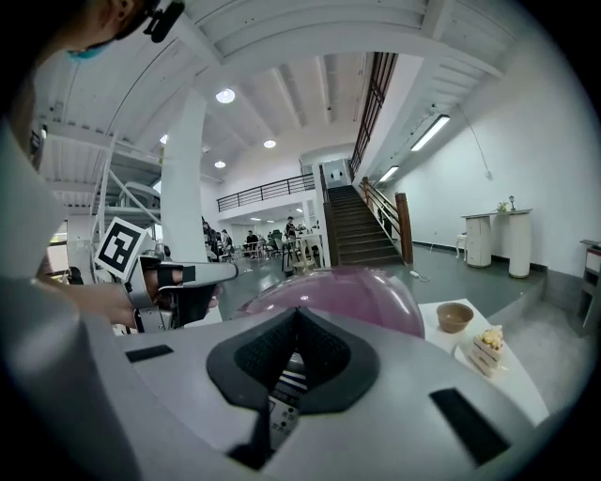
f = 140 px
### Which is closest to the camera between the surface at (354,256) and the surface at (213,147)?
Should be the surface at (354,256).

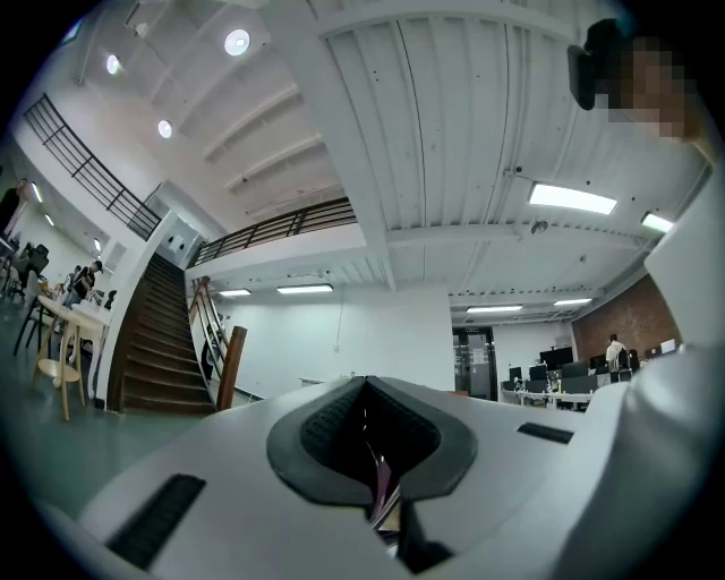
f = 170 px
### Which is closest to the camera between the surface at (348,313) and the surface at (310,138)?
Should be the surface at (348,313).

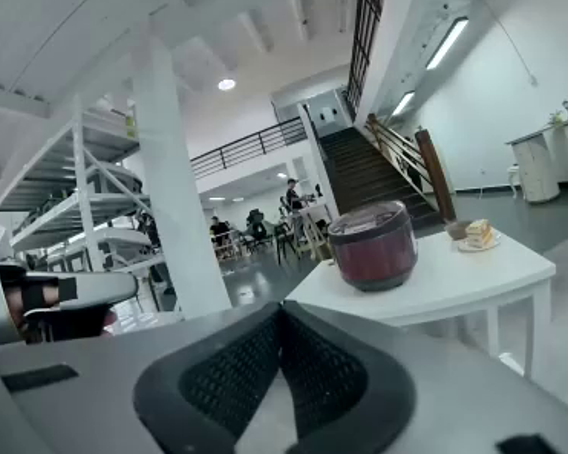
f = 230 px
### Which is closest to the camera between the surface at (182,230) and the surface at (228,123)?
Should be the surface at (182,230).

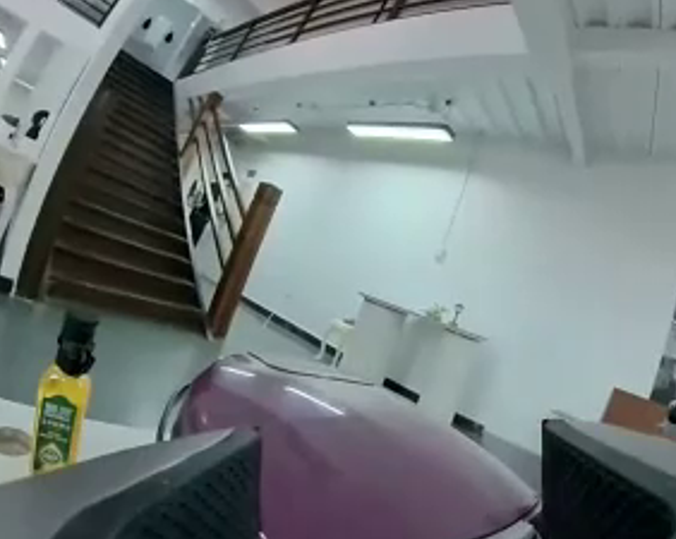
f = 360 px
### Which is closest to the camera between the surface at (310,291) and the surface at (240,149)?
Should be the surface at (310,291).

